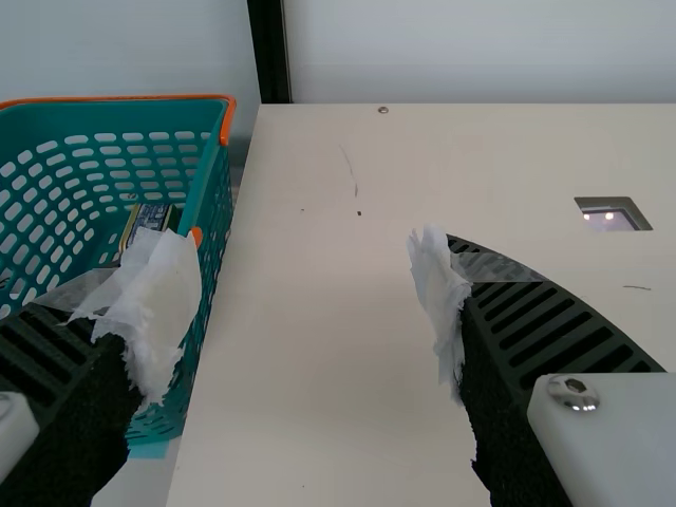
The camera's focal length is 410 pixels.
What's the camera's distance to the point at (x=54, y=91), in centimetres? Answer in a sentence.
Looking through the camera, the point at (x=54, y=91) is about 58.5 centimetres away.

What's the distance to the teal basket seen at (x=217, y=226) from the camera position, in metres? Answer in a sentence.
The estimated depth of the teal basket seen at (x=217, y=226) from the camera is 0.369 metres.

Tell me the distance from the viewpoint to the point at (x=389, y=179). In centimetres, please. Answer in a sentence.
The range from the camera to the point at (x=389, y=179) is 45.1 centimetres.

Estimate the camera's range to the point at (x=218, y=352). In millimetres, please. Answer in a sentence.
The range from the camera to the point at (x=218, y=352) is 317 millimetres.

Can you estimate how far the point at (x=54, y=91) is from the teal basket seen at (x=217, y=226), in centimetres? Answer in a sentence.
The actual distance between the teal basket seen at (x=217, y=226) and the point at (x=54, y=91) is close to 42.1 centimetres.

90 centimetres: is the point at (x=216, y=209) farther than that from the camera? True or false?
false

